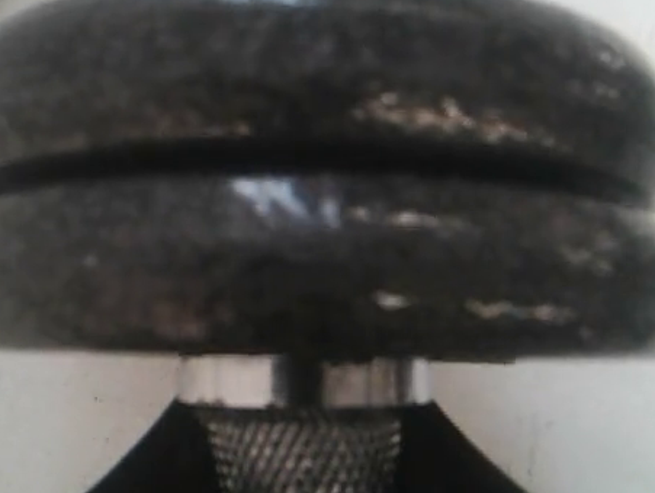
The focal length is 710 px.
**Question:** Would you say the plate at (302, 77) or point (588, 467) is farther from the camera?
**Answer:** Point (588, 467), it's more distant.

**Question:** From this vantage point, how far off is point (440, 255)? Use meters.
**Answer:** Roughly 0.063 meters from the viewpoint.

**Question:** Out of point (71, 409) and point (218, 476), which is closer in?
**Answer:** It's point (218, 476).

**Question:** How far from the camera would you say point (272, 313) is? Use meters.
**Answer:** That's 0.061 meters.

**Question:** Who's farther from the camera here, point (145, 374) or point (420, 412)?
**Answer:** It would be point (145, 374).

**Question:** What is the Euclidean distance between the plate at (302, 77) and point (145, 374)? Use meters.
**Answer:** 0.101 meters or so.

